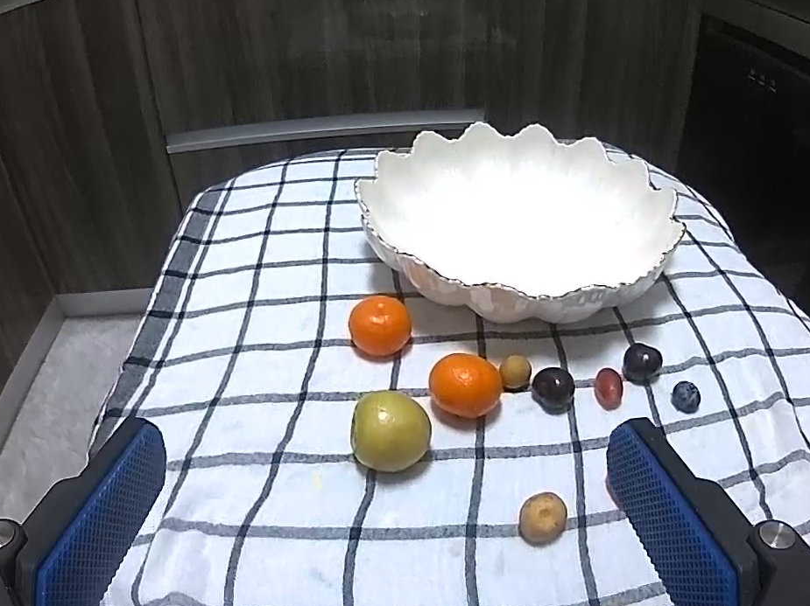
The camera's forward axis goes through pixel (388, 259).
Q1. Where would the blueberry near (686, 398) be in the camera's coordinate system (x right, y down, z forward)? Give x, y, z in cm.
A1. (20.2, 8.7, 31.4)

